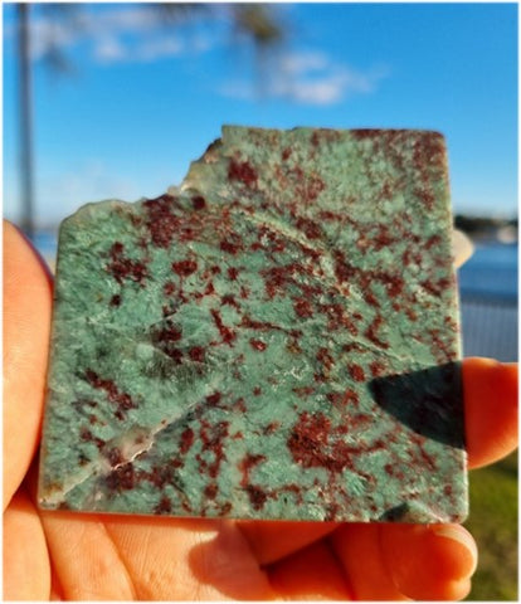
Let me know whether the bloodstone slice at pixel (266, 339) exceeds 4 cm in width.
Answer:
yes
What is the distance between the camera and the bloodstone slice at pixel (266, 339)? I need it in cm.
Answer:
15.4 cm
